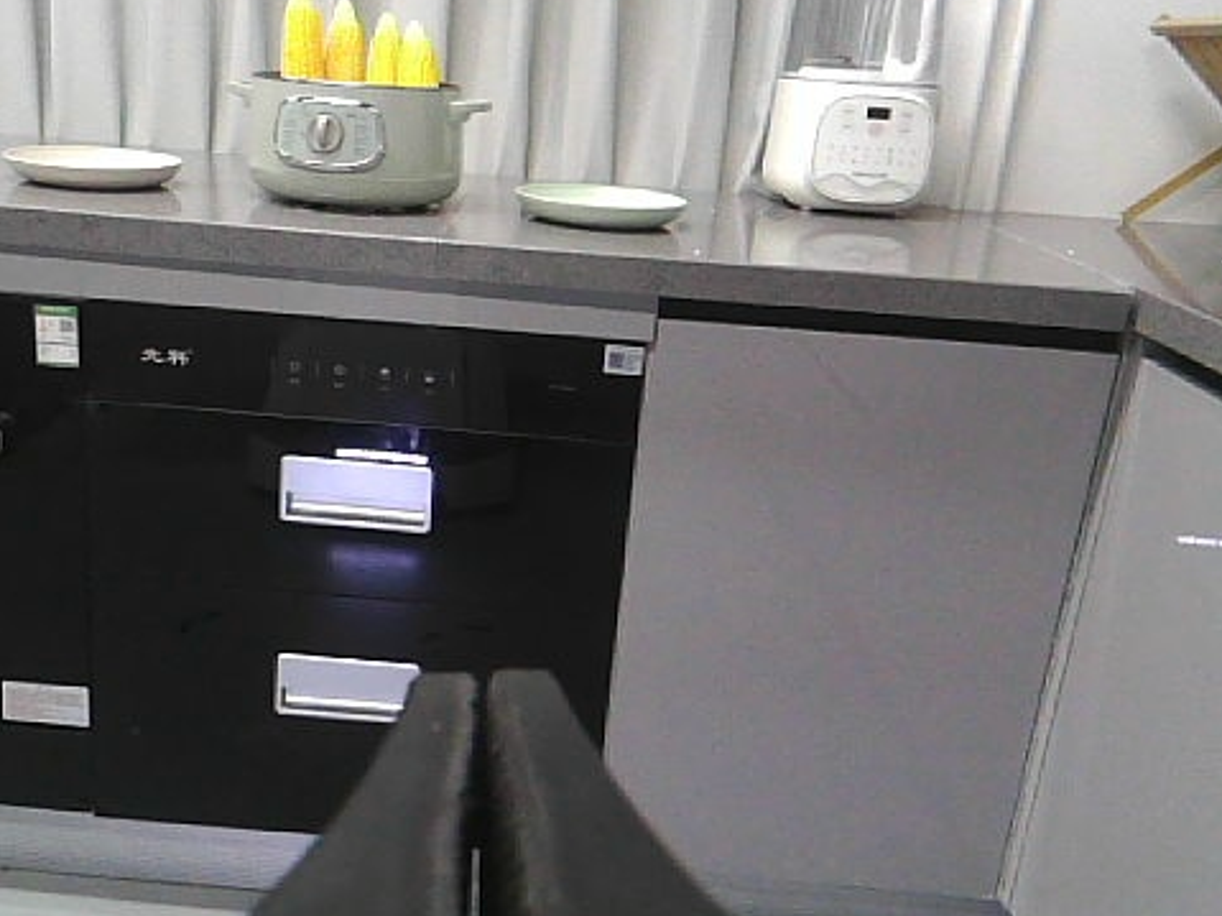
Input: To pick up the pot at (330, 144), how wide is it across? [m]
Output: ~0.13 metres
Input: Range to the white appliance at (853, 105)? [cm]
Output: ~162 centimetres
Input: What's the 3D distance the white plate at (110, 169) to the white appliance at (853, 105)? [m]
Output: ~0.92 metres
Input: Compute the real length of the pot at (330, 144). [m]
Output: ~0.24 metres
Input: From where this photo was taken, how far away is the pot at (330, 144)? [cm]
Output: ~135 centimetres
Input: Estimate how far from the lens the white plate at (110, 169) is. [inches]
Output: ~55 inches
